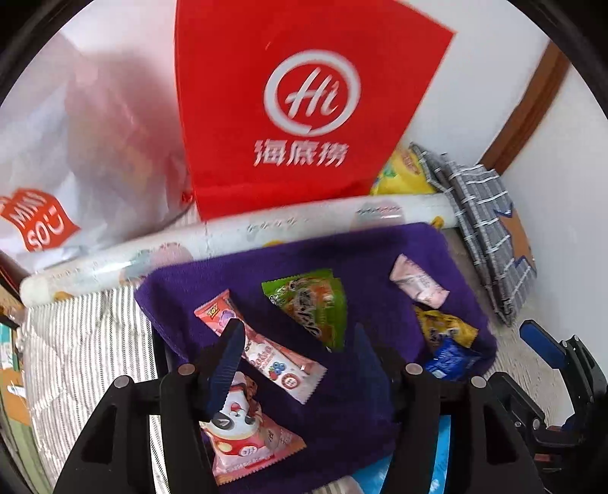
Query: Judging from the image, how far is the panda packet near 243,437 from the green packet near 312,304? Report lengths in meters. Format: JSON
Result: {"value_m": 0.110}
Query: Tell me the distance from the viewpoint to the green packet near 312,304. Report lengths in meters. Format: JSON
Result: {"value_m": 0.179}
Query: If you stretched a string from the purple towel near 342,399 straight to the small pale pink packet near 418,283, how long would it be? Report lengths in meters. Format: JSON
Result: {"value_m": 0.149}
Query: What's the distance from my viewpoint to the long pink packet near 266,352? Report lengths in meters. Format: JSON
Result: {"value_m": 0.165}
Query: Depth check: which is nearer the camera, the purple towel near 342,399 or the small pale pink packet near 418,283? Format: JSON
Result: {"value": "purple towel"}
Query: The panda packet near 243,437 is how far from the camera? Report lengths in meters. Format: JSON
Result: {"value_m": 0.110}
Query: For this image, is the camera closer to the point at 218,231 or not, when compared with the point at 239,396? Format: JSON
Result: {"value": false}
